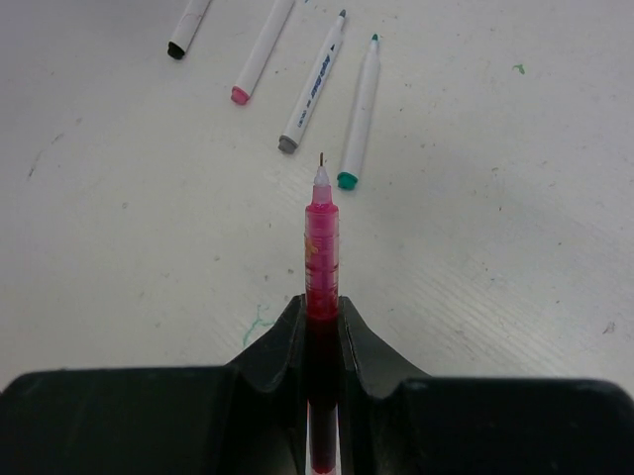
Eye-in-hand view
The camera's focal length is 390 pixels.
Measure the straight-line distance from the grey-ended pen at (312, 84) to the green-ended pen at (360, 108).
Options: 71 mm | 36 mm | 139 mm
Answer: 36 mm
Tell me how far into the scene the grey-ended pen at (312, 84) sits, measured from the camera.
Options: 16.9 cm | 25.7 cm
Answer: 25.7 cm
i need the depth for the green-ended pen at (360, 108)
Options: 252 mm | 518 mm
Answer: 252 mm
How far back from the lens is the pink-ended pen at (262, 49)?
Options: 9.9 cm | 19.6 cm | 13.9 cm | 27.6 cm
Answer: 27.6 cm
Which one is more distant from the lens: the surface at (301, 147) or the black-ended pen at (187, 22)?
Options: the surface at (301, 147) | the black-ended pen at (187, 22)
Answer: the black-ended pen at (187, 22)
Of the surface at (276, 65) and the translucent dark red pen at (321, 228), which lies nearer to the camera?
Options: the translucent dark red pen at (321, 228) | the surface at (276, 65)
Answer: the translucent dark red pen at (321, 228)
